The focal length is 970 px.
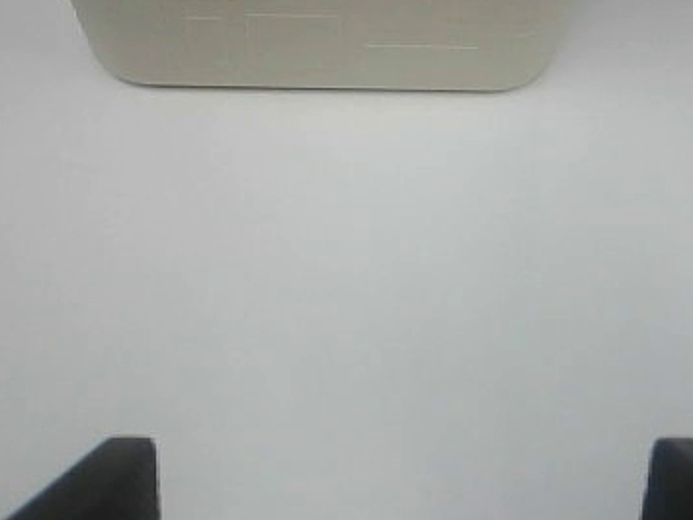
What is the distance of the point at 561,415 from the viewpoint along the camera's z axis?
1.232 feet

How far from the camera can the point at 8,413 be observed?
1.229 feet

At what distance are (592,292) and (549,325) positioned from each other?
0.025m

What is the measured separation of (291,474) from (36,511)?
271mm

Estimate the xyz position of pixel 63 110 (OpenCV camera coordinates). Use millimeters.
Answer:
(-128, -68, 452)

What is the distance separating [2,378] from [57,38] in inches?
7.00

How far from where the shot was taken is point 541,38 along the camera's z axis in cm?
42.2

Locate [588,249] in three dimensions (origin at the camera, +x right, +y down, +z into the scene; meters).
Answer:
(0.105, -0.005, 0.417)

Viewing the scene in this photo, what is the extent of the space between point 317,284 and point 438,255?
53 millimetres

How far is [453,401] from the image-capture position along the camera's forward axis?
0.378 meters

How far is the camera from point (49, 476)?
0.362m

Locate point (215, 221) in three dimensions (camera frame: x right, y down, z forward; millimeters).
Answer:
(-56, -16, 421)

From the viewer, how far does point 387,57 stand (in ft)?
1.419

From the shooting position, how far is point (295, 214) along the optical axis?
42.4 cm

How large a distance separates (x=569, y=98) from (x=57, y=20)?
0.249 m

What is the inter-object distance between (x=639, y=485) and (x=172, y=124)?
0.254m

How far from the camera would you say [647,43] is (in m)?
0.482

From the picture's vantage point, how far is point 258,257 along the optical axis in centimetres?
41.2
